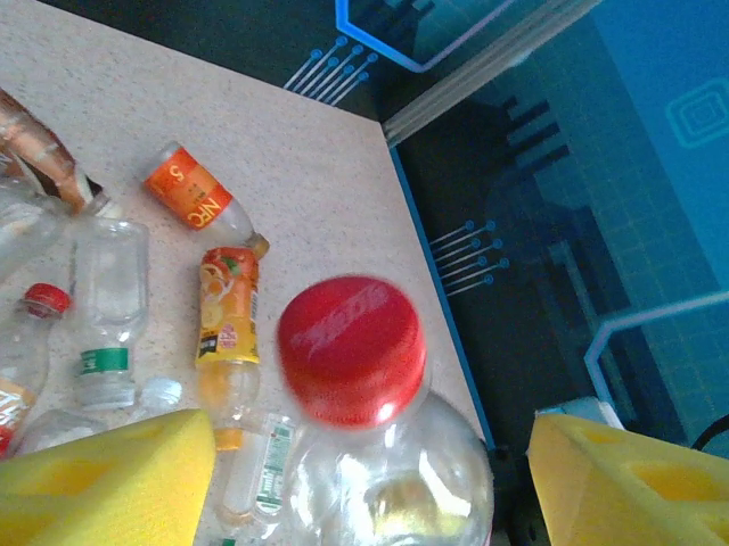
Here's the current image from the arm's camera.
The horizontal and vertical correction to target the red-capped bottle @ x=351, y=347 is 0.4 centimeters left and 2.2 centimeters up.
